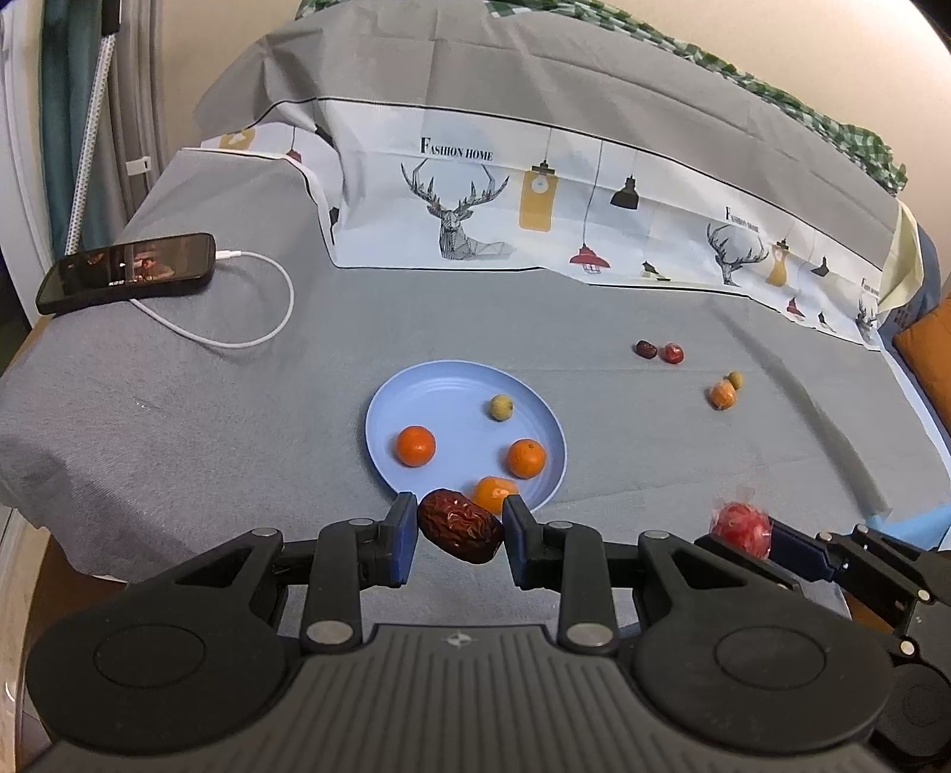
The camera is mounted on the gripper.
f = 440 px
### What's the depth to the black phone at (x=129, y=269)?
Roughly 266 millimetres.

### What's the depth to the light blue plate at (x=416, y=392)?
Roughly 462 millimetres.

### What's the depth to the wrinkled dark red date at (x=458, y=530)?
Roughly 134 millimetres.

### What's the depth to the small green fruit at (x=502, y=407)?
Roughly 458 millimetres.

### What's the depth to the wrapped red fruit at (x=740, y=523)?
Roughly 156 millimetres.

